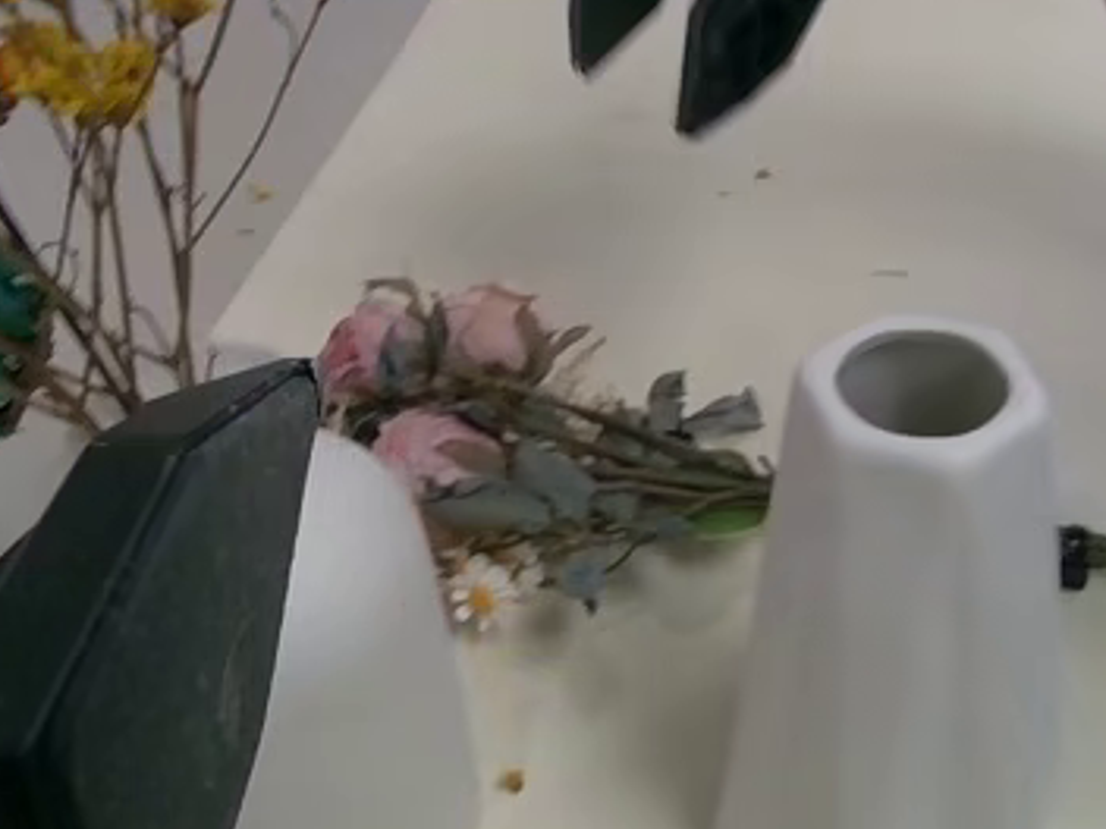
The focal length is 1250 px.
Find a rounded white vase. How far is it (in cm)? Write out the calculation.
Pixel: (897, 736)
Endpoints: (753, 631), (1061, 674)
Apparent size = √((1061 − 753)² + (674 − 631)²) = 311 px
True size ≈ 5.8 cm
Distance = focal length × true size ÷ apparent size = 1250 × 5.8 ÷ 311 = 23.3 cm
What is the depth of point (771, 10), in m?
0.276
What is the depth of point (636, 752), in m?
0.316
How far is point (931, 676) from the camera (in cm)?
21.9
